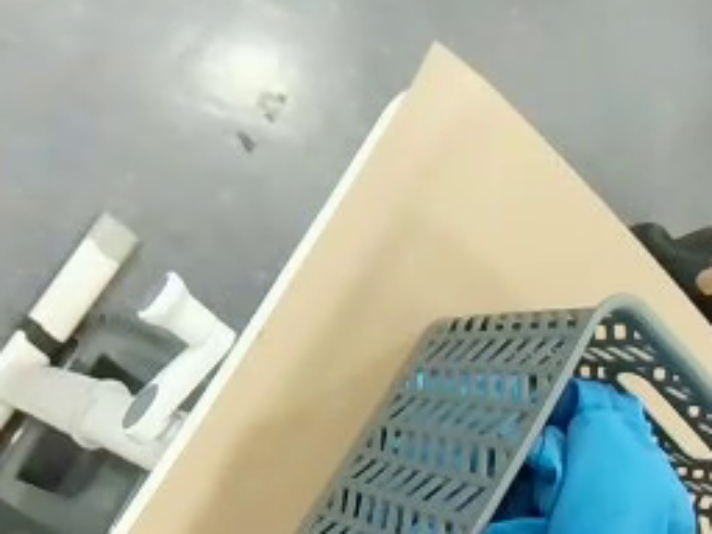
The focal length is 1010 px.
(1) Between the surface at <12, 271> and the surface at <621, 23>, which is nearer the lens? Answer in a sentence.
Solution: The surface at <12, 271> is the nearer one.
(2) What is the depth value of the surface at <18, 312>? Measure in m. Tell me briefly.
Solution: Roughly 1.23 m from the viewpoint.
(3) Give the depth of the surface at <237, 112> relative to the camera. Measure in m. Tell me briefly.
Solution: 1.40 m from the camera.
